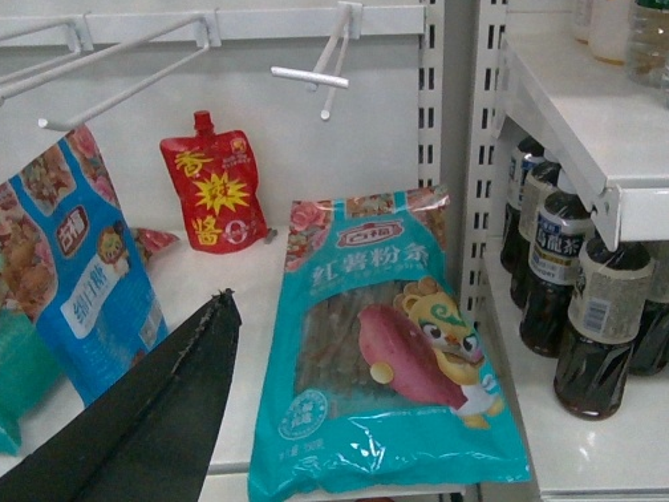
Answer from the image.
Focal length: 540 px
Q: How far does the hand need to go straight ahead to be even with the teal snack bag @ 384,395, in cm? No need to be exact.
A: 20
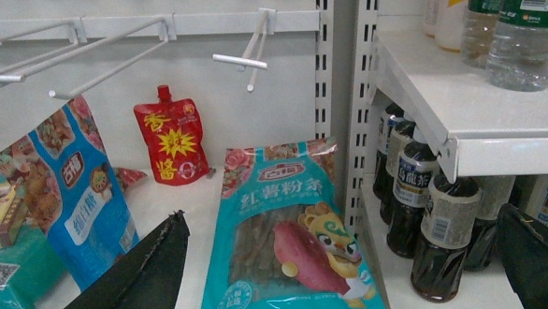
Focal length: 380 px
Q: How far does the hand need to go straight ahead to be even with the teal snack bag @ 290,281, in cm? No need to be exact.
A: 20
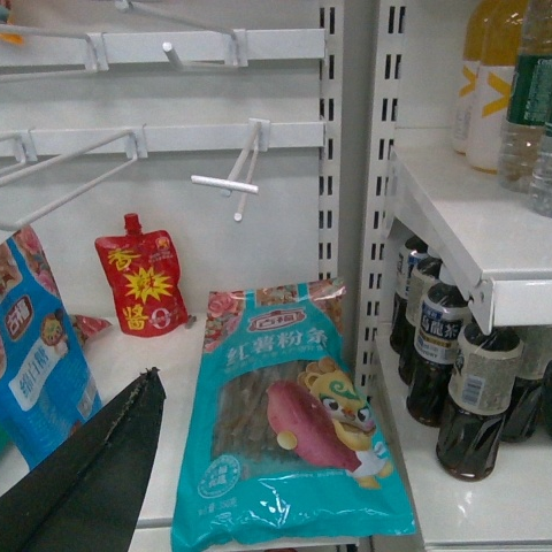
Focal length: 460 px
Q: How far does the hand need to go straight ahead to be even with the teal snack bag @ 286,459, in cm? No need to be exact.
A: 20
